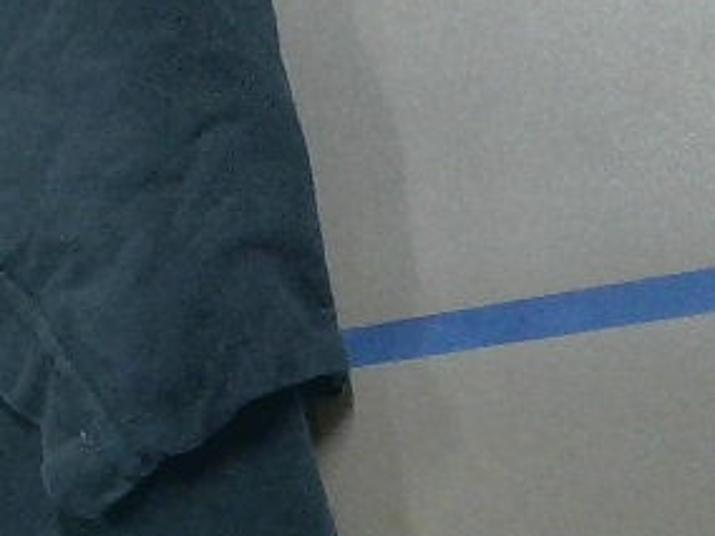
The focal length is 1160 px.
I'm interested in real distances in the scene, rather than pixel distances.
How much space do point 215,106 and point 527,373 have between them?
0.332 ft

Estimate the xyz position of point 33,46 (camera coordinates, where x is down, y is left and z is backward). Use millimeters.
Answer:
(-62, 91, -323)

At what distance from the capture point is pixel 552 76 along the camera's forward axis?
29.5 cm

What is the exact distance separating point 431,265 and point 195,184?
0.202ft

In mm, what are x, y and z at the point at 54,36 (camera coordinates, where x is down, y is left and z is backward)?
(-65, 84, -321)

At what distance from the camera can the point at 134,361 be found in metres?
0.279

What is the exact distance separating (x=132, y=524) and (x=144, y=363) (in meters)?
0.041

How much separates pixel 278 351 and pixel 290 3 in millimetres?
104

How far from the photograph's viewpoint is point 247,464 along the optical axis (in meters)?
0.275

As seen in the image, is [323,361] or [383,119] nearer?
[323,361]

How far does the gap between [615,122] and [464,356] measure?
66 millimetres

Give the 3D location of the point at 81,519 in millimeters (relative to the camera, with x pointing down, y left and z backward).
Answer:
(64, 70, -287)

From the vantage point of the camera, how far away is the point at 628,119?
28.7 cm

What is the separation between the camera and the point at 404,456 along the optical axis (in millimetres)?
275

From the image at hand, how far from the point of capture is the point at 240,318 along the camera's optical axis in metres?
0.272

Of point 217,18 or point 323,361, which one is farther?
point 217,18

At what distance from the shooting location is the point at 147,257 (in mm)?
287

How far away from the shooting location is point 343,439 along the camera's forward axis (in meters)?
0.280

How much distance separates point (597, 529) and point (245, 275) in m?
0.098

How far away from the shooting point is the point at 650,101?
0.941 feet
